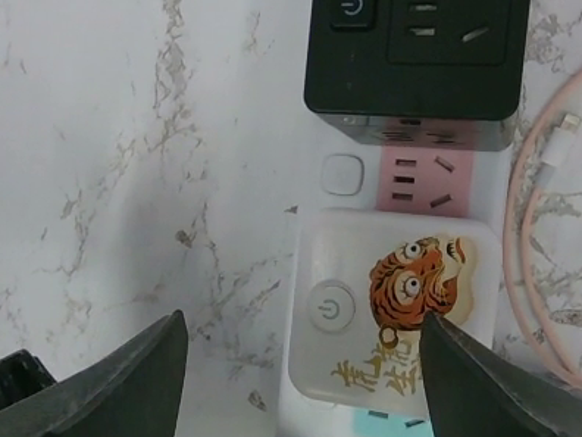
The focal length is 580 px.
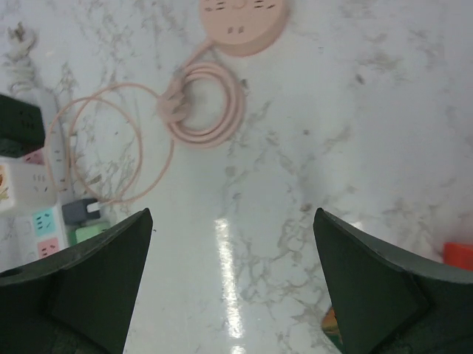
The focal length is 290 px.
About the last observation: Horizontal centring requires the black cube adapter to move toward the right.
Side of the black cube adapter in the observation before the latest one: right.
